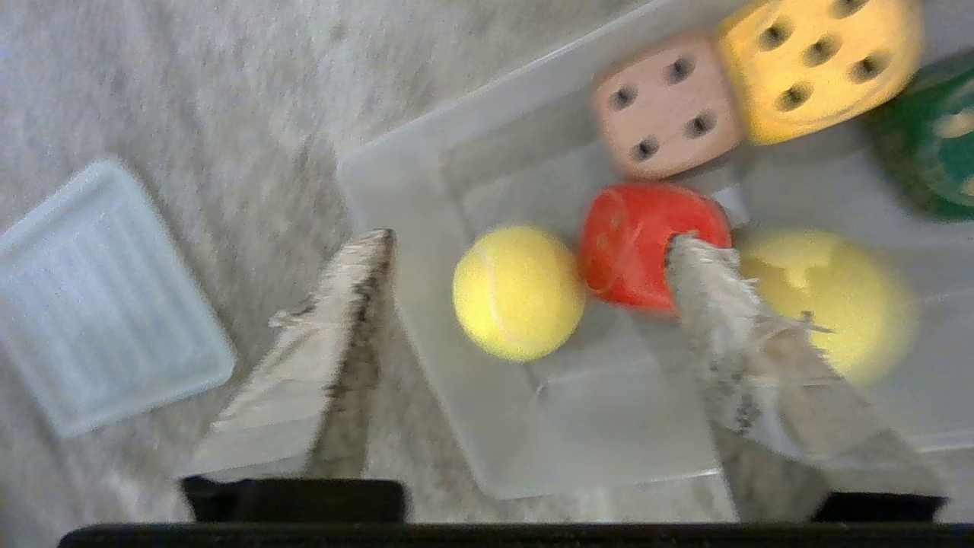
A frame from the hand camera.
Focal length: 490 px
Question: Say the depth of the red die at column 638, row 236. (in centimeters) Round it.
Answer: 21

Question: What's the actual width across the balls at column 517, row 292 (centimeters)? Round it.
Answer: 6

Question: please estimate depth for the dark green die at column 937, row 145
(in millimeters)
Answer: 165

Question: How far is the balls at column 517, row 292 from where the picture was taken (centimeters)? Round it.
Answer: 23

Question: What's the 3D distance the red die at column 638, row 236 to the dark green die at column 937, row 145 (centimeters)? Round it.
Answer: 10

